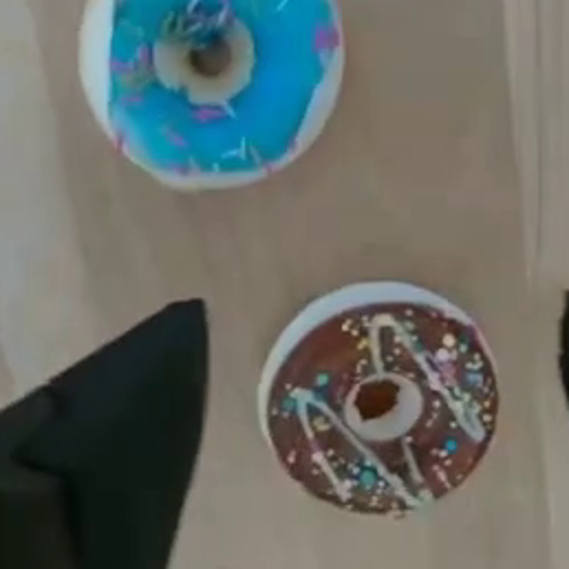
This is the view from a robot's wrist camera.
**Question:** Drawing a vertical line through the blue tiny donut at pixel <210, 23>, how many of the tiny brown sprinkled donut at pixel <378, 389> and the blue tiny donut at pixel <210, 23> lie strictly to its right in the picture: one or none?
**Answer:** one

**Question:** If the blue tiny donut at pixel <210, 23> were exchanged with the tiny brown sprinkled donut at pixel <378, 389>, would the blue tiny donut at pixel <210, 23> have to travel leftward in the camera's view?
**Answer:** no

